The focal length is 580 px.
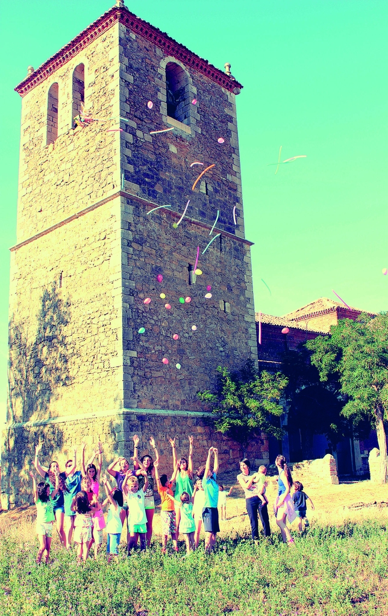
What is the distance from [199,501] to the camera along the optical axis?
342 inches

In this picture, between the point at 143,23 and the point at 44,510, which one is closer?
the point at 44,510

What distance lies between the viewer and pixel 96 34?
1722 cm

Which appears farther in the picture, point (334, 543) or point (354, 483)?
point (354, 483)

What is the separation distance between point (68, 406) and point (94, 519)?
7349mm

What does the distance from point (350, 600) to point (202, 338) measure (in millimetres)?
10565

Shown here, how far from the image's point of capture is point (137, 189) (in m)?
15.9

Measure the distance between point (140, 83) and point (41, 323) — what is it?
24.7 feet

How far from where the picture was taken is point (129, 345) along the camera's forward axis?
14484mm

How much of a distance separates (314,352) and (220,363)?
4.98 m

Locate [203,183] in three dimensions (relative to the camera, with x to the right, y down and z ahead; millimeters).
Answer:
(290, -3860, 18172)

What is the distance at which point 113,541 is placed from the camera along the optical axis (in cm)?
811

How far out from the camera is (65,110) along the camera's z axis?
59.0 ft

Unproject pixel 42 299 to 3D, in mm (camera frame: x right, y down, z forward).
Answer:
(-4432, -247, 17094)

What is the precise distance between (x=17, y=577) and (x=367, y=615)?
4393 mm

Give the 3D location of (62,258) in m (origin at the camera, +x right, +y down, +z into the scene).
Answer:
(-3.77, -1.43, 16.72)

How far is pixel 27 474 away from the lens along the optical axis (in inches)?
628

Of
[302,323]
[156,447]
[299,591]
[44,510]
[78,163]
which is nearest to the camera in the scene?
[299,591]

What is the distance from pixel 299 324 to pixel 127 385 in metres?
16.5

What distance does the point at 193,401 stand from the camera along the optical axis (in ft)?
51.8

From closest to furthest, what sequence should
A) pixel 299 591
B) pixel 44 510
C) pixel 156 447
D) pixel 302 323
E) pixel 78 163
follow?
pixel 299 591
pixel 44 510
pixel 156 447
pixel 78 163
pixel 302 323

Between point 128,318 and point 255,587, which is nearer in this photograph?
point 255,587

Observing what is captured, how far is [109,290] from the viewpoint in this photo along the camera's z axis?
15.0 meters
